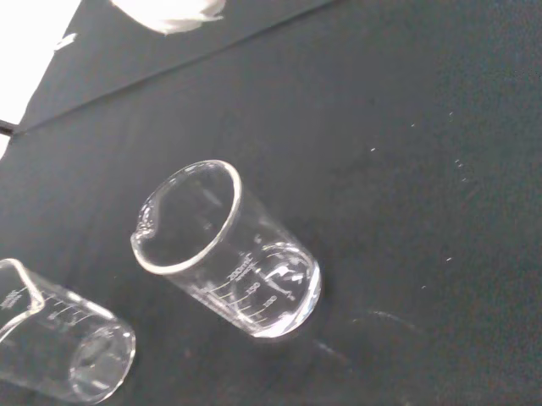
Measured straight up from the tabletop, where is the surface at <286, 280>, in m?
0.033 m

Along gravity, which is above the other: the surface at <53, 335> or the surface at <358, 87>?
The surface at <53, 335>

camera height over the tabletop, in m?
0.260 m

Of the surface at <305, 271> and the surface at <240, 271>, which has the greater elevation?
The surface at <240, 271>

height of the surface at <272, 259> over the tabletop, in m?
0.052 m

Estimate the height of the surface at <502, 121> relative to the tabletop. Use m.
0.000 m

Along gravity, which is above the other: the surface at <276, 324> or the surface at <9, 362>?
The surface at <9, 362>

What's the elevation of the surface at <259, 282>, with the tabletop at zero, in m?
0.052 m

